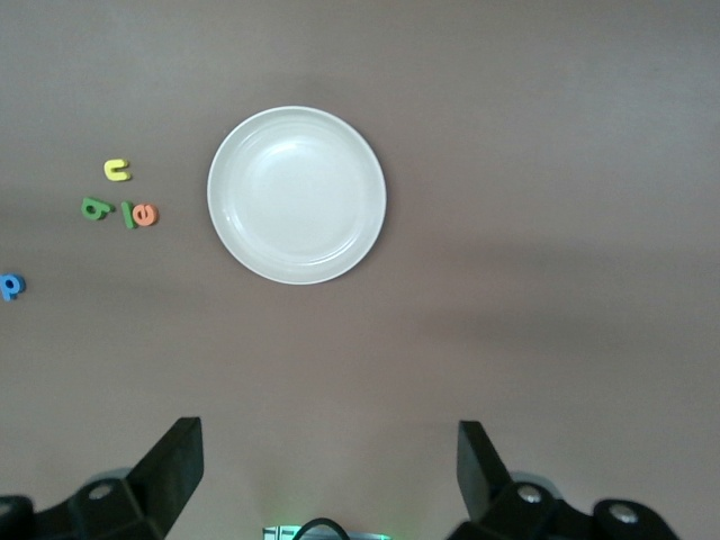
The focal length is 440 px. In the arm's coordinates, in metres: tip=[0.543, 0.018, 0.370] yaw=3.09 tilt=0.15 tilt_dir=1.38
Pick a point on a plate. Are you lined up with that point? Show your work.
Plate: pixel (296, 182)
Where the gripper would land: (356, 241)
Error right in the image ~ -0.069 m
Error up in the image ~ 0.068 m
Image right, in the arm's axes = (cos(yaw), sin(yaw)) = (cos(3.09), sin(3.09)) = (-0.999, 0.052)
Image up, in the arm's axes = (-sin(yaw), cos(yaw)) = (-0.052, -0.999)
Move = error right * image right + error up * image up = -0.069 * (-0.999, 0.052) + 0.068 * (-0.052, -0.999) = (0.065, -0.072) m
Target = tip + move = (0.543, 0.018) + (0.065, -0.072) = (0.608, -0.054) m
Distance to move = sqrt(0.065**2 + (-0.072)**2) = 0.097 m
Lined up (within 0.02 m)? 0.097 >= 0.02, so no
